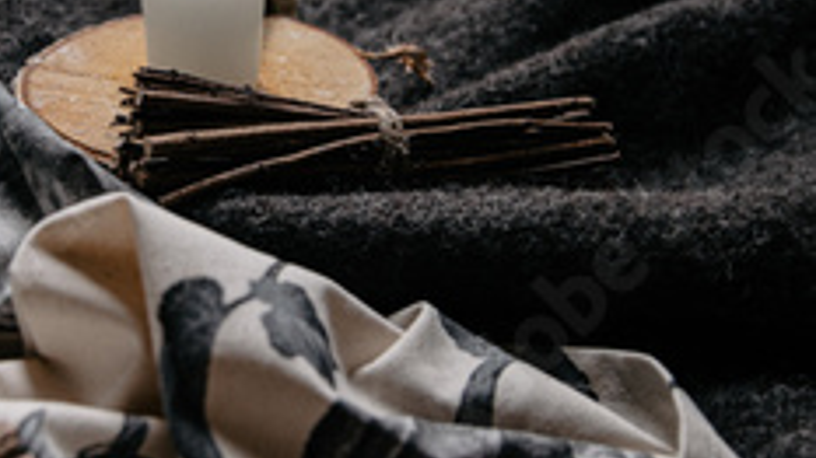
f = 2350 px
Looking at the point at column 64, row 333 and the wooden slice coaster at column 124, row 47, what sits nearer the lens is the point at column 64, row 333.
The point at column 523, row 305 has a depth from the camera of 0.646 m.
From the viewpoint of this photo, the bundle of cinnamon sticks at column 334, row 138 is 0.672 m away.
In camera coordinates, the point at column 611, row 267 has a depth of 0.638 m.
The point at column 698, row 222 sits 0.644 m from the camera.
